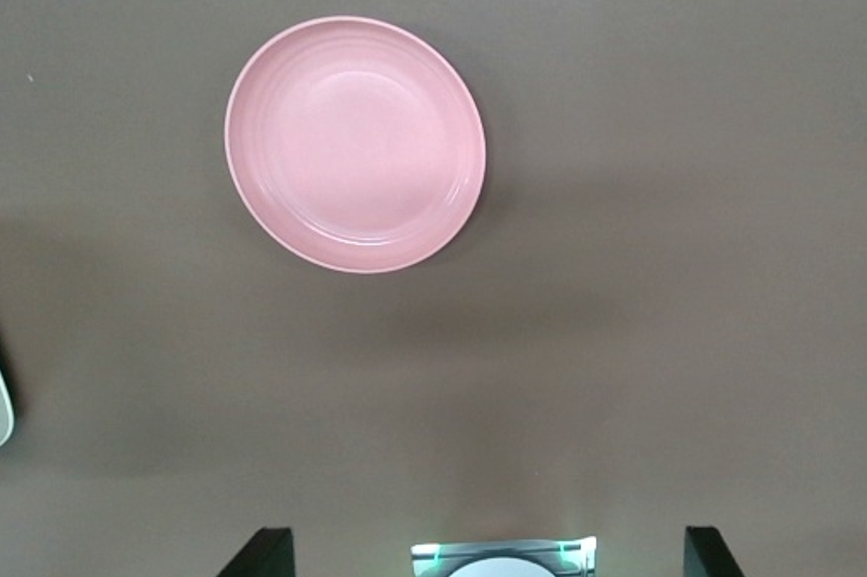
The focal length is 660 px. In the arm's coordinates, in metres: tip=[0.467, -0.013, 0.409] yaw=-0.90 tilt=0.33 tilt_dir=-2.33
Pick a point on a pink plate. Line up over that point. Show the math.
Pink plate: pixel (356, 145)
Where the gripper would land: (495, 164)
Gap right in the picture ≈ -0.110 m
Gap up in the picture ≈ 0.019 m
Picture right, in the arm's axes = (cos(yaw), sin(yaw)) = (cos(-0.90), sin(-0.90)) = (0.622, -0.783)
Picture up, in the arm's axes = (-sin(yaw), cos(yaw)) = (0.783, 0.622)
Move = gap right * picture right + gap up * picture up = -0.110 * (0.622, -0.783) + 0.019 * (0.783, 0.622) = (-0.054, 0.098) m
Target = tip + move = (0.467, -0.013) + (-0.054, 0.098) = (0.413, 0.085) m
Distance to move = sqrt((-0.054)^2 + 0.098^2) = 0.112 m
Lined up already (within 0.02 m)? 0.112 >= 0.02, so no
